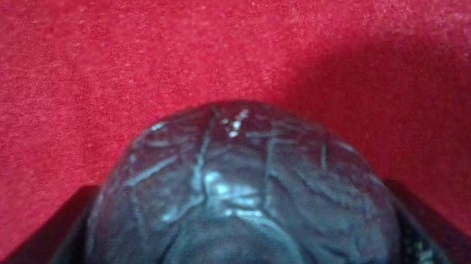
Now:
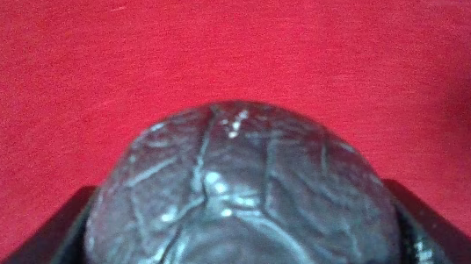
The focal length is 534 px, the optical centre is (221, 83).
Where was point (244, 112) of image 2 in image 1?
moved
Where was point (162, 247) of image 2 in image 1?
moved
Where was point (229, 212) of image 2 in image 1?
moved
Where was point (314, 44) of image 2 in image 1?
hidden
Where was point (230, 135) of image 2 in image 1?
moved
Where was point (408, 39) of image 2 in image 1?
hidden
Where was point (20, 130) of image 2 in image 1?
out of view
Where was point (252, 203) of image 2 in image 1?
moved
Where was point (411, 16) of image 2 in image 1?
hidden
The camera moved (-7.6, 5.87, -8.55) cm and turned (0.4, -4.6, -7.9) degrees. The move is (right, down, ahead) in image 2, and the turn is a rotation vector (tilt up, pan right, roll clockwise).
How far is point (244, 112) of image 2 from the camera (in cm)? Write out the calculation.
In image 1: it moved, so can't triangulate
Estimated depth ≈ 9.5 cm
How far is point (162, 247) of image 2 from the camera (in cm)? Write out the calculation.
In image 1: it moved, so can't triangulate
Estimated depth ≈ 8.3 cm
